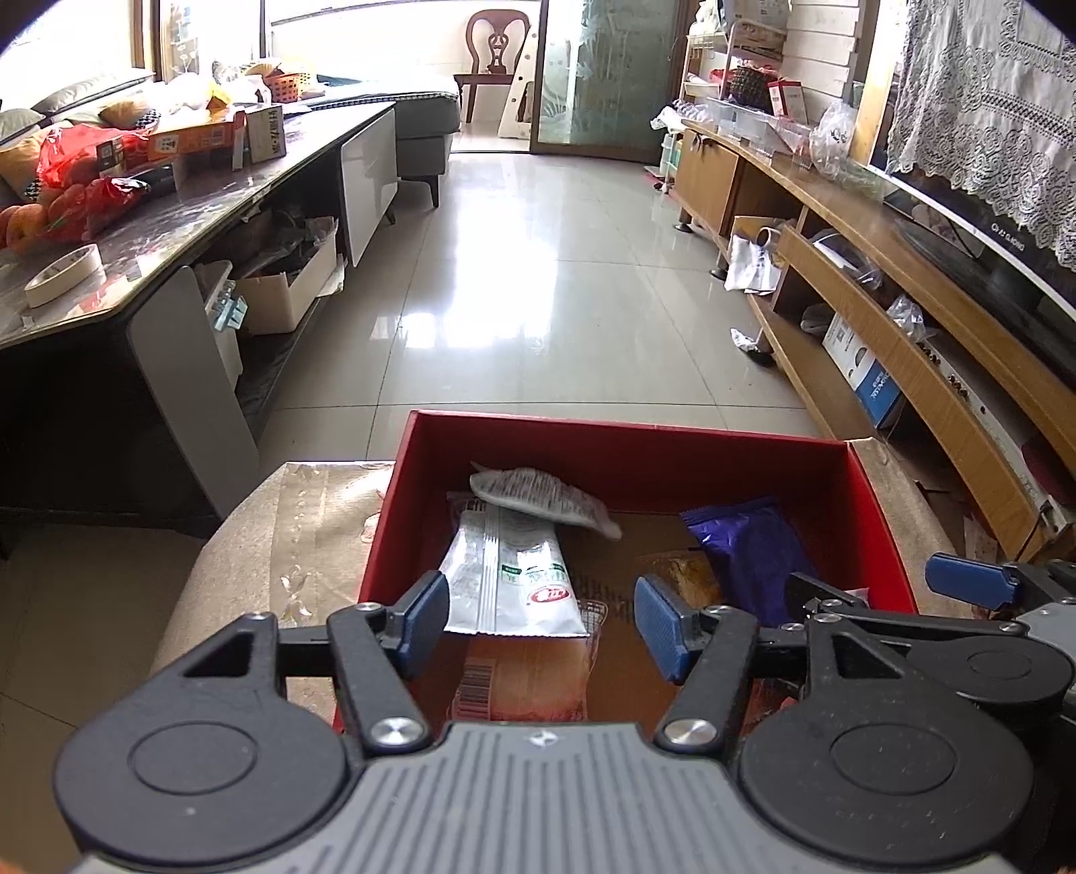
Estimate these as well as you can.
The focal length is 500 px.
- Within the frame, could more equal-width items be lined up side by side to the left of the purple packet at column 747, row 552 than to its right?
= yes
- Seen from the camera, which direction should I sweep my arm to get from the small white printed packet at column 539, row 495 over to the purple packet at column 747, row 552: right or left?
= right
